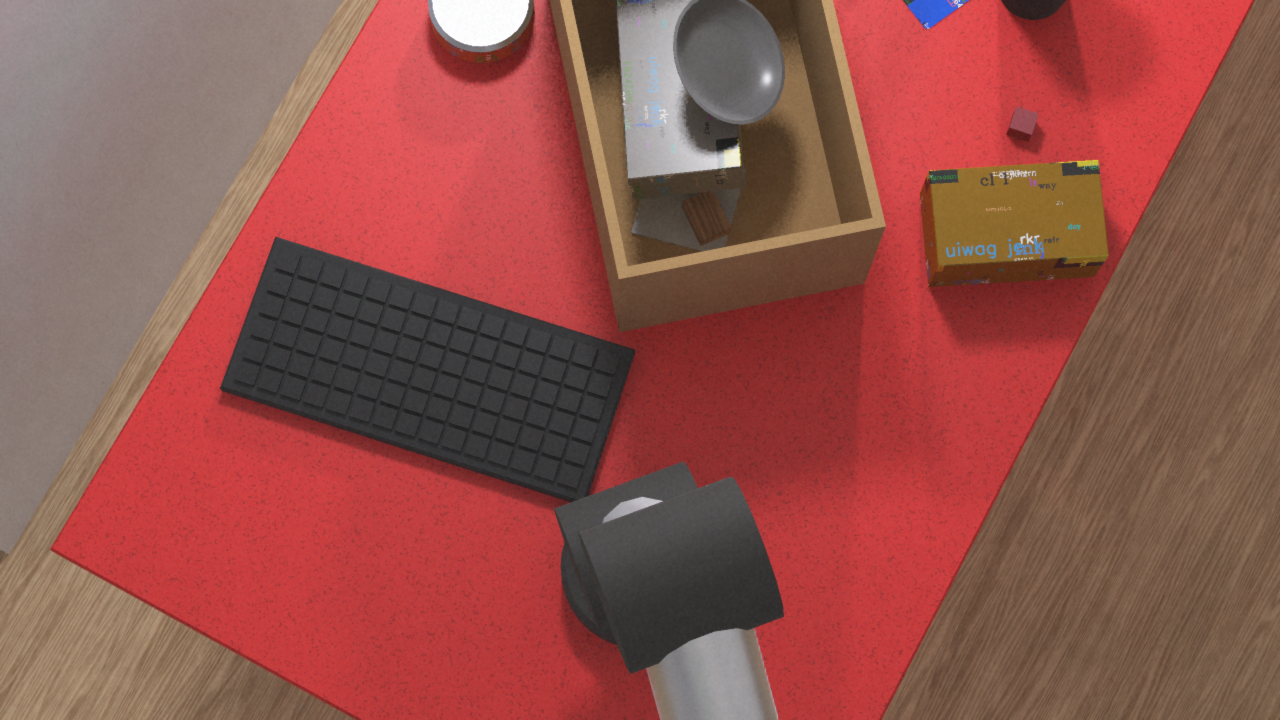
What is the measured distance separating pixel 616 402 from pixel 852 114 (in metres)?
0.299

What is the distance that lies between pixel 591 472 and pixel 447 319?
0.167 metres

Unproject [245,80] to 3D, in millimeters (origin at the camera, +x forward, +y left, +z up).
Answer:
(2602, 398, 282)

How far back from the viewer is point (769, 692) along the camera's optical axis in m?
1.588

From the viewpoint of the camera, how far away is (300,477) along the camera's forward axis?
2021 millimetres

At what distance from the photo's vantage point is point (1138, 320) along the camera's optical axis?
8.900ft

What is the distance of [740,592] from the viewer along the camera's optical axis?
153.8 cm

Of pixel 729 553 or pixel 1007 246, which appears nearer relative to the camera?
pixel 729 553

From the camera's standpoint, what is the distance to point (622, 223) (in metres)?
2.065

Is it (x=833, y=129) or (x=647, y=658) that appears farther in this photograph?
(x=833, y=129)

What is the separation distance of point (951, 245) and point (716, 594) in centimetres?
55.0

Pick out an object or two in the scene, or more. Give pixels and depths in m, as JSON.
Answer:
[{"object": "box", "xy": [1013, 223], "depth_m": 2.001}, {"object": "cube", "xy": [1022, 124], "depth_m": 2.068}]

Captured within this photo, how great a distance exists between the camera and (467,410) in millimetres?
2017

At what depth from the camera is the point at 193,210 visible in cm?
265.7

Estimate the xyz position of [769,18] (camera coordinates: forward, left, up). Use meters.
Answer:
(2.103, -0.106, 0.278)

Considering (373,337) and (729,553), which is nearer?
(729,553)

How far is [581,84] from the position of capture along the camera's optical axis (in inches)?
75.39

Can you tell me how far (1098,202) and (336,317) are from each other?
60.3cm
